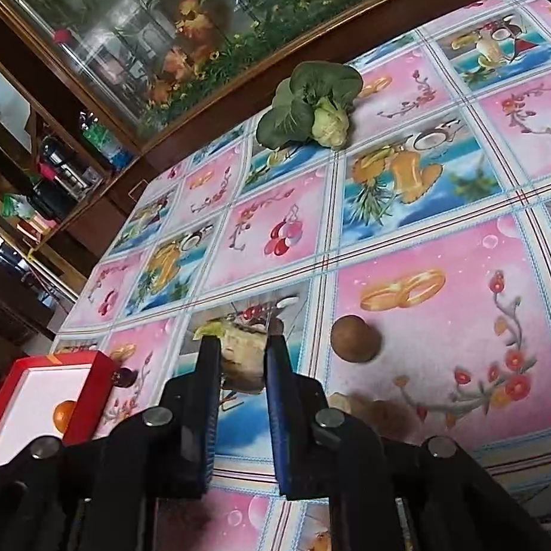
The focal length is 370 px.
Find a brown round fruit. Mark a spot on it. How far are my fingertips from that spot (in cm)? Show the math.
Where the fingertips would meet: pixel (242, 357), depth ≈ 12.9 cm
Brown round fruit: pixel (354, 340), depth ≈ 17.5 cm
Ahead = object depth - fingertip depth = 17.5 - 12.9 = 4.6 cm
Right of the fingertips ≈ 5.7 cm
Down from the fingertips ≈ 0.6 cm
Straight-line distance = √(ahead² + right² + down²) = √(4.6² + 5.7² + 0.6²) = 7.3 cm
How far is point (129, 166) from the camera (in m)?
1.504
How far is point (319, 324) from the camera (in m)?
0.225
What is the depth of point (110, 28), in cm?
118.9
